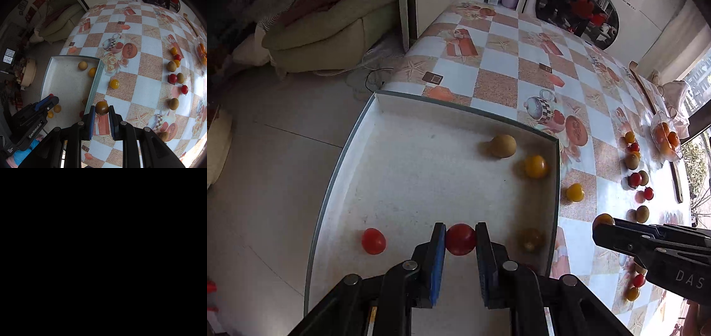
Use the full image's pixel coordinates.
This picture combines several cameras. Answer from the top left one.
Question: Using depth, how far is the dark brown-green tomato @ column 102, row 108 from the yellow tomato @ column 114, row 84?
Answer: 7.6 centimeters

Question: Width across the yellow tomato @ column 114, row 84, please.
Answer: 2.4 centimeters

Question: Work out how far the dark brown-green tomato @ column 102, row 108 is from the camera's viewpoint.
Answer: 11.4 centimeters

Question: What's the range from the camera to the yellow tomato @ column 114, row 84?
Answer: 17.3 centimeters

